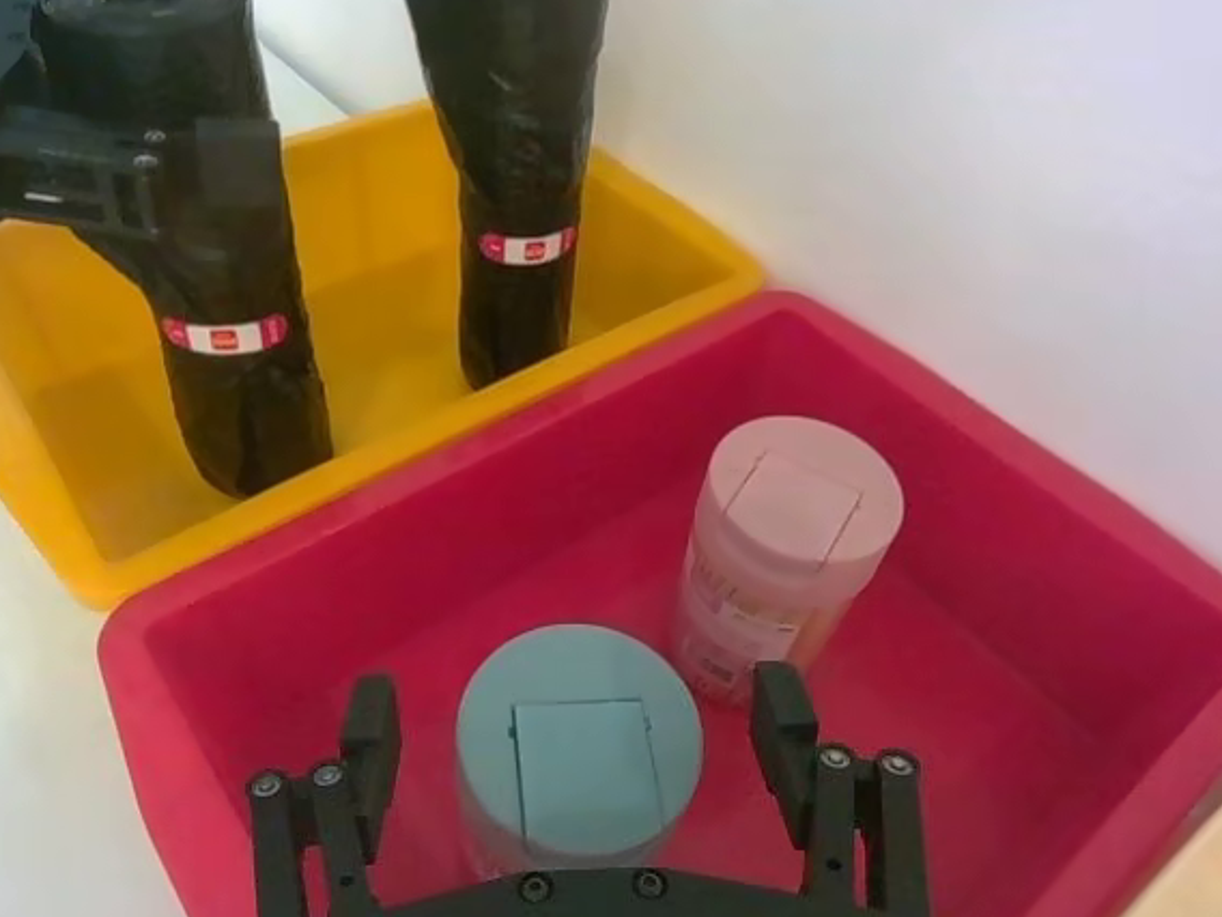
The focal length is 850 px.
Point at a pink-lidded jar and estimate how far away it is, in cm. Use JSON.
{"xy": [786, 539], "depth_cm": 20.1}
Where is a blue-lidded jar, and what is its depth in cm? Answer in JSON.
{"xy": [579, 767], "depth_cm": 16.0}
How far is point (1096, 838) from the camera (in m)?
0.17
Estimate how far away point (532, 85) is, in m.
0.24
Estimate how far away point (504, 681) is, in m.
0.17
